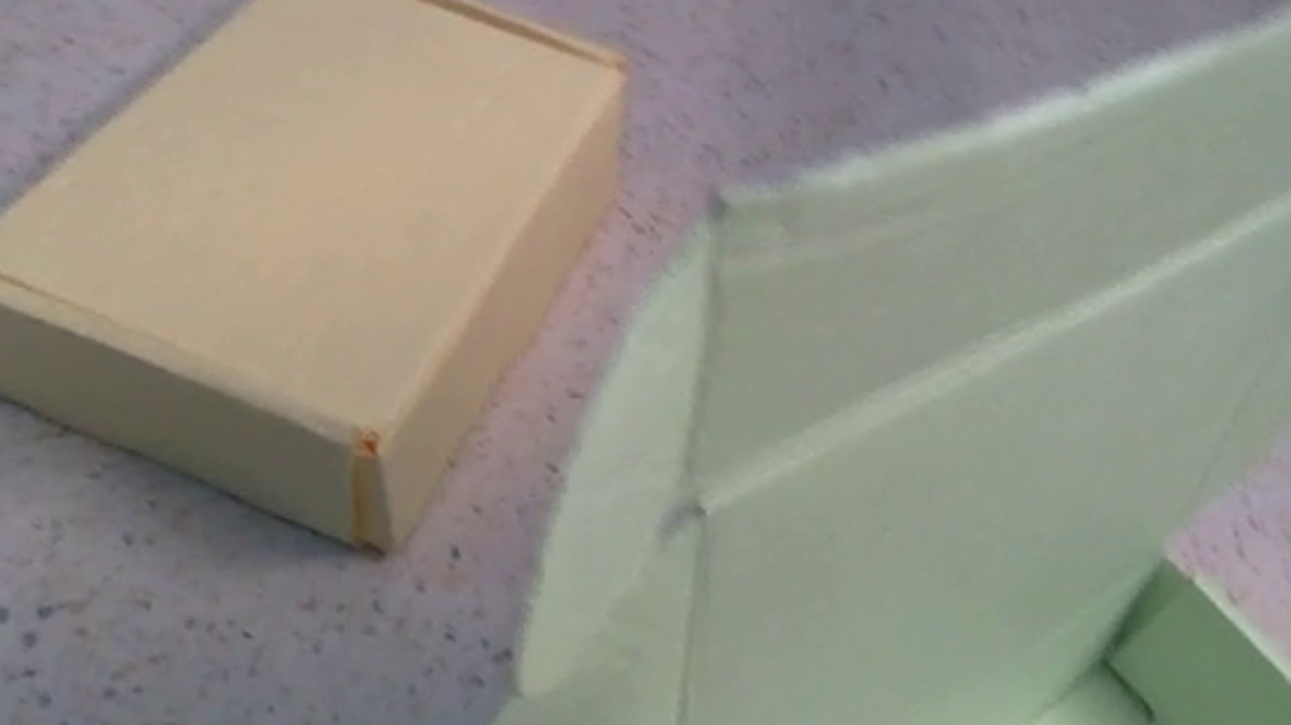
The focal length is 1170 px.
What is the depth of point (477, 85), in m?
0.313
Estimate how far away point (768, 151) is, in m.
0.383
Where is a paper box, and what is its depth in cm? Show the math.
Position in the image: (277, 286)
Opposite edges: (118, 117), (522, 345)
Apparent size = sqrt((522 - 118)^2 + (345 - 117)^2) = 464 px
True size: about 11.2 cm
Distance = focal length * true size / apparent size = 1170 * 11.2 / 464 = 28.2 cm
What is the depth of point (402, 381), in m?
0.249
